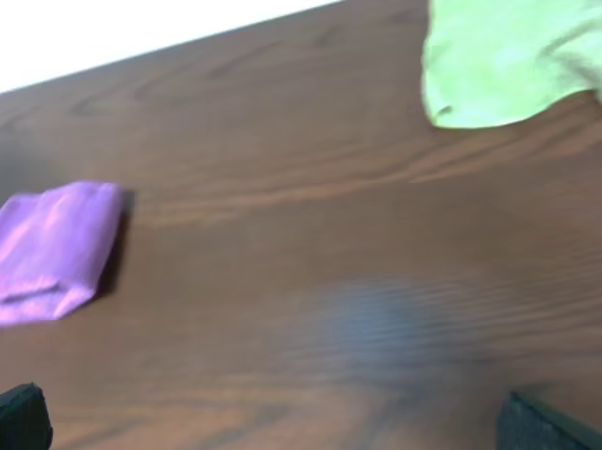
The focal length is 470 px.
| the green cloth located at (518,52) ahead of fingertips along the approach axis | 35.7 cm |
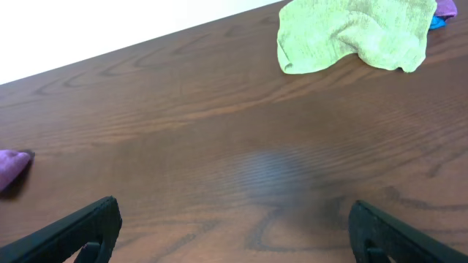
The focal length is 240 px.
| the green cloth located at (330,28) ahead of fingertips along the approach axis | 37.9 cm |
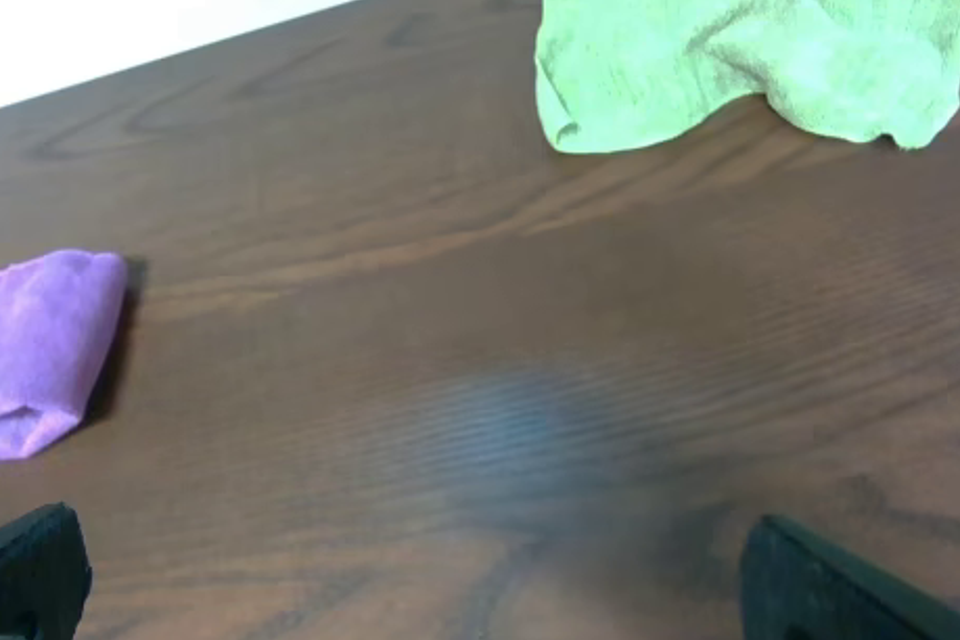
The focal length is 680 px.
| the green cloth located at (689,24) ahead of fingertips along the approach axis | 37.9 cm |
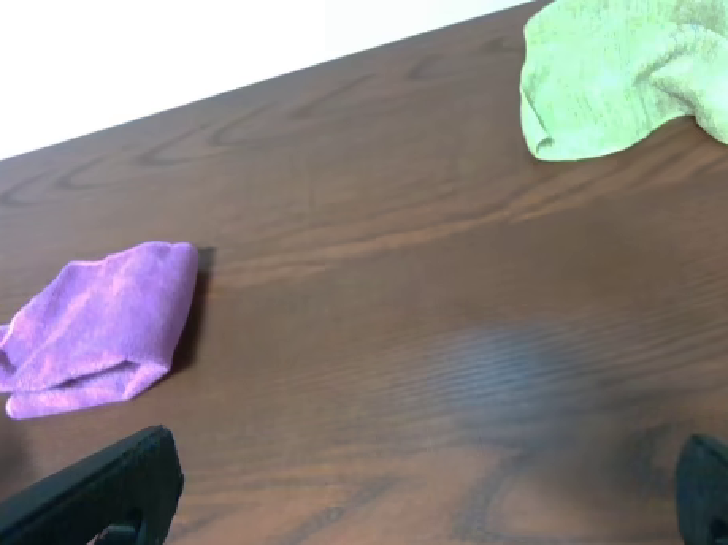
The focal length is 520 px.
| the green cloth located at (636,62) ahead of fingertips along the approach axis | 38.0 cm |
